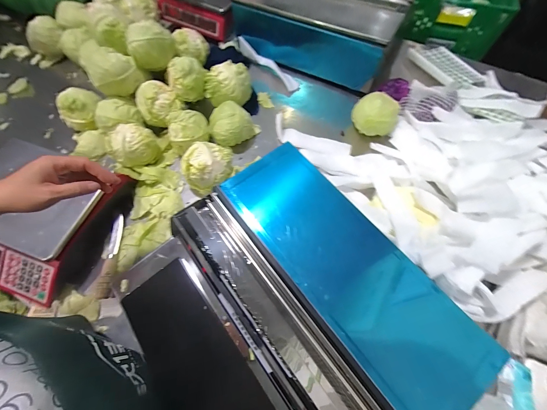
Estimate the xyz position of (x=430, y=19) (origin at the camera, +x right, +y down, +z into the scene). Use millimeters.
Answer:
(643, -758, 1002)

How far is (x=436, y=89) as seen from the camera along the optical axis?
657 millimetres

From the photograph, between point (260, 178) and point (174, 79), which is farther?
point (174, 79)

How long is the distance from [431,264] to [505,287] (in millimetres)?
252

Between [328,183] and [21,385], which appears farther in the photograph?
[328,183]

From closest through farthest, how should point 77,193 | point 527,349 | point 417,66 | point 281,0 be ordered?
1. point 77,193
2. point 527,349
3. point 281,0
4. point 417,66

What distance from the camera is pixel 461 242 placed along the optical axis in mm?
493

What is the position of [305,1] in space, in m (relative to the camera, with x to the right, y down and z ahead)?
(0.099, -0.623, 0.750)

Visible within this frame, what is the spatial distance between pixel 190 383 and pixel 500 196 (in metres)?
0.66

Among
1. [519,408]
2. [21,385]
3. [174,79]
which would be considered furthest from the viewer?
[174,79]

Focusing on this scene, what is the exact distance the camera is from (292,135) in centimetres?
71.5

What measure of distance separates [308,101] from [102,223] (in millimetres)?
682

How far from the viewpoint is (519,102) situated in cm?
66.8

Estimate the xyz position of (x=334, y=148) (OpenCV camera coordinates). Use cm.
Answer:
(17.0, -15.7, 68.0)

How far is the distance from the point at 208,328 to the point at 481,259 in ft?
1.74

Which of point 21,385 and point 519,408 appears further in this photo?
point 519,408

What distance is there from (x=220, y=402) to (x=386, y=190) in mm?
587

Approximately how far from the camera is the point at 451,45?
105.4 cm

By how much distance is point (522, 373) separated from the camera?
1.459ft

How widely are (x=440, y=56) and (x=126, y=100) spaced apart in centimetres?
100.6

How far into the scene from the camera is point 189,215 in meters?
0.44

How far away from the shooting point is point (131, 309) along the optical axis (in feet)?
1.43

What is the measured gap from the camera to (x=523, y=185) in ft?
1.73
